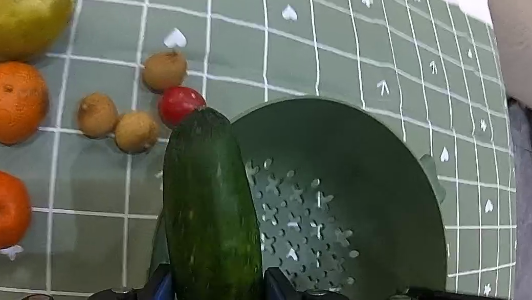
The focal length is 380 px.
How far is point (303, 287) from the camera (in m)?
0.267
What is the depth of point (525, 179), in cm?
117.0
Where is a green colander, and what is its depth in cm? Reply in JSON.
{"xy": [375, 170], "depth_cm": 24.2}
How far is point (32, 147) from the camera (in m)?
0.214
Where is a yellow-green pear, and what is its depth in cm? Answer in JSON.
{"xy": [19, 8], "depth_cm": 16.7}
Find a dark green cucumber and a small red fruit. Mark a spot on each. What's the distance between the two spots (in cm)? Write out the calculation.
Dark green cucumber: pixel (211, 232), depth ≈ 12.7 cm
Small red fruit: pixel (180, 103), depth ≈ 23.3 cm
Offset in the image plane ≈ 6.9 cm
Depth offset = 23.3 - 12.7 = 10.6 cm
Total distance = √(offset in the image plane² + depth offset²) = √(6.9² + 10.6²) = 12.6 cm
